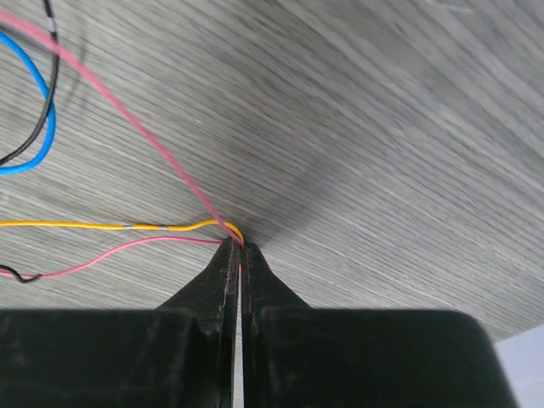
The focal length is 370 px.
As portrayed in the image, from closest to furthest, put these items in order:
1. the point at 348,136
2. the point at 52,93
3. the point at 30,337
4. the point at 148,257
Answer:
the point at 30,337 < the point at 52,93 < the point at 348,136 < the point at 148,257

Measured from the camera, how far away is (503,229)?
0.152 metres

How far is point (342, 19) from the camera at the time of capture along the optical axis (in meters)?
0.094

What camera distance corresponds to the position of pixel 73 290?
171 millimetres

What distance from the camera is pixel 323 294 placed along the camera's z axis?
18.0 cm

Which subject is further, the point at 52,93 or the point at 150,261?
the point at 150,261

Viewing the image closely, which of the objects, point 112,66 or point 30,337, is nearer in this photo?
point 30,337

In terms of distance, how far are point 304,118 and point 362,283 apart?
9.4cm

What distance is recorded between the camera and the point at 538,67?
106 mm

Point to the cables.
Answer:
(54, 224)

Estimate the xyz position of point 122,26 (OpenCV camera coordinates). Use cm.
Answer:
(-3.8, -4.6, 9.2)

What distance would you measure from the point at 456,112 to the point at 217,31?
7.4 centimetres

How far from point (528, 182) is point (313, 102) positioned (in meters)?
0.086

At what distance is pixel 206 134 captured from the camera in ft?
0.377

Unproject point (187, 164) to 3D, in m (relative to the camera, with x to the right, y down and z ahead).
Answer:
(-0.029, -0.013, 0.123)

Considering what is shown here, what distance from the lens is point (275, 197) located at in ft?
0.443

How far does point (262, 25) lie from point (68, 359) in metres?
0.088

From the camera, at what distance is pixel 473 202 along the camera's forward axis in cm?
14.1
